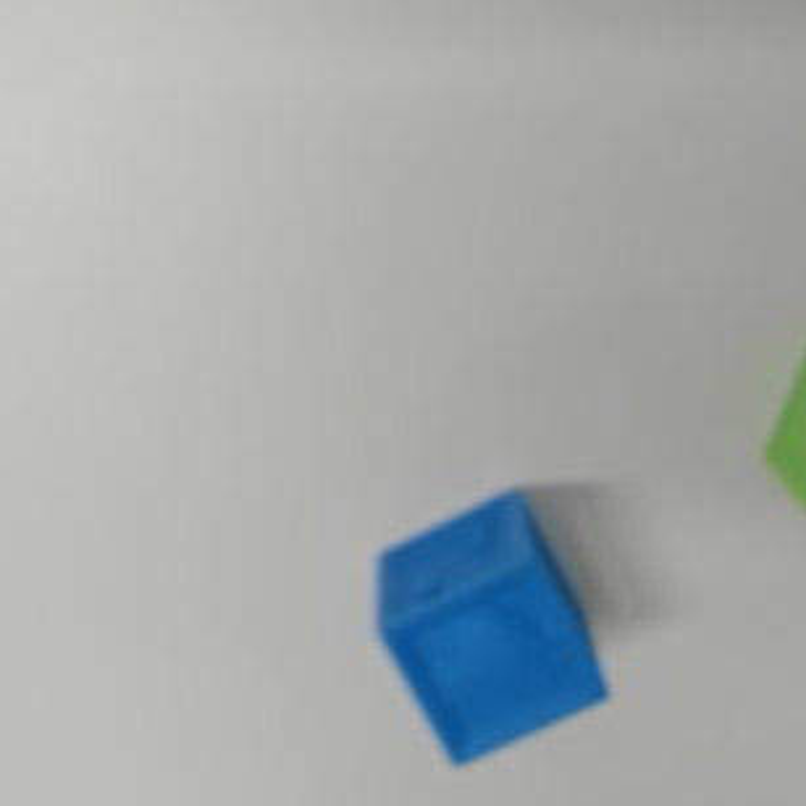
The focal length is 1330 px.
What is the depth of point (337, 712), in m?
0.47
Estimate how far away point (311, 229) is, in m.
0.43
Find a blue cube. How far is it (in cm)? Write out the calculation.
Position in the image: (484, 623)
Opposite edges: (436, 529), (534, 730)
Apparent size = √((534 - 436)² + (730 - 529)²) = 224 px
Actual size ≈ 7.1 cm
Distance from the camera = focal length × actual size / apparent size = 1330 × 7.1 / 224 = 42.2 cm
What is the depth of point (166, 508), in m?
0.45
